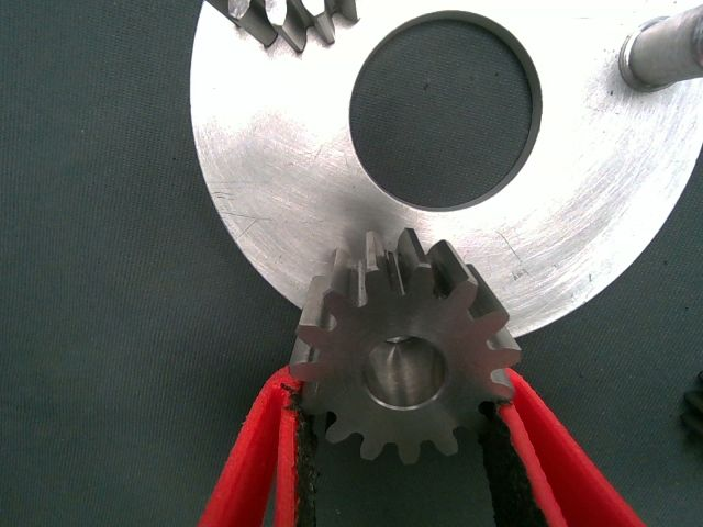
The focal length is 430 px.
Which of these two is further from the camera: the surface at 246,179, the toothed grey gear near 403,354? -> The surface at 246,179.
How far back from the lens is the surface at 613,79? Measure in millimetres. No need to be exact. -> 105 millimeters.
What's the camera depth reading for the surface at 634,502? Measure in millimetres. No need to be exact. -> 152 millimeters.
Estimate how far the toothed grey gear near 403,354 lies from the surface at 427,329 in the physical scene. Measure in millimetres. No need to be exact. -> 17 millimeters.
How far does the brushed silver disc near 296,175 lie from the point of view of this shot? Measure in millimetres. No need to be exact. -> 114 millimeters.
